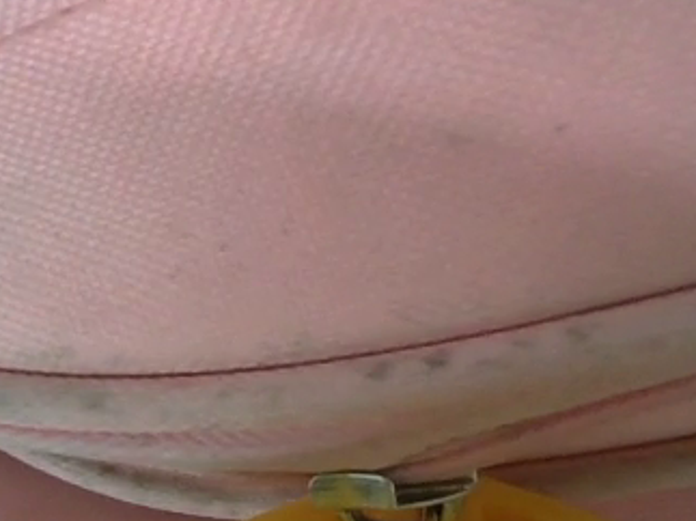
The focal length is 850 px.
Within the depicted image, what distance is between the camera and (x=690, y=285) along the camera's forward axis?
7.2cm

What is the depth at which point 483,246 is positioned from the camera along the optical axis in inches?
2.82

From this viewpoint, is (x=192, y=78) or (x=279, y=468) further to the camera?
(x=279, y=468)

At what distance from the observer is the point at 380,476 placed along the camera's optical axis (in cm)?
8.5

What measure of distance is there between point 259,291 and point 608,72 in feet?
0.116

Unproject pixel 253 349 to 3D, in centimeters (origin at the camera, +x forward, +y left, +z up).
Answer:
(8.0, 0.9, -0.8)

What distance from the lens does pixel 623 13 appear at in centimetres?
5.8

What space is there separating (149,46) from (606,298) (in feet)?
0.141

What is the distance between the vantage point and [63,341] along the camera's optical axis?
83mm

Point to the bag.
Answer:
[490,54]

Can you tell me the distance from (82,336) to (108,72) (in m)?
0.028

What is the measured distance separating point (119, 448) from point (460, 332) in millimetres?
35

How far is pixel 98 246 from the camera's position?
0.076 m

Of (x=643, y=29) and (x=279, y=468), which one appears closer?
(x=643, y=29)

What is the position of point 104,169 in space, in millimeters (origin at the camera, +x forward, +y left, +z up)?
(71, 20, 8)

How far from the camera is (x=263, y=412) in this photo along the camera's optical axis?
0.079 meters

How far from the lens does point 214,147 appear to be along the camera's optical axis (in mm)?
69
